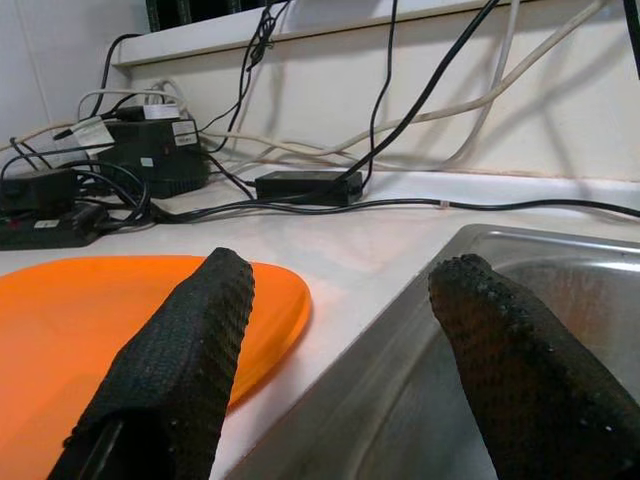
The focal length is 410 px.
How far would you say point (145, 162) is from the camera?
583 millimetres

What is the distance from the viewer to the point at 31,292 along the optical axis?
11.28 inches

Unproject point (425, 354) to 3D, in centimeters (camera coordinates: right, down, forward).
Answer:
(6.0, 6.8, 22.6)

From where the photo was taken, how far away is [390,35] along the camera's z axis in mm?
432

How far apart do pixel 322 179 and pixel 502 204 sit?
8.11 inches

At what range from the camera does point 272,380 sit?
0.200 meters

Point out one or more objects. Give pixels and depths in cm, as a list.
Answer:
- dark boxes (150, 140): 57.3 cm

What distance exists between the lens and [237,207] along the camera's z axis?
481 millimetres

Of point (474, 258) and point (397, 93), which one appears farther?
point (397, 93)

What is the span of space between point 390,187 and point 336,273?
216 mm

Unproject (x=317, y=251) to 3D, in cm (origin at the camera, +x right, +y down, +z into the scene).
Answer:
(-0.3, 1.5, 36.2)

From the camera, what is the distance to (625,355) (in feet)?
1.023

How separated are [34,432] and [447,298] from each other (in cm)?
18.0

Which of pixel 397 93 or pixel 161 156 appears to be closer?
pixel 397 93

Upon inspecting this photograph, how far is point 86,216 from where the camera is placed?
1.415ft

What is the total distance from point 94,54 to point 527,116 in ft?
2.340

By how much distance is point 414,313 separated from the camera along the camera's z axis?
25.3 centimetres

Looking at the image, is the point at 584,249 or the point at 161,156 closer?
the point at 584,249
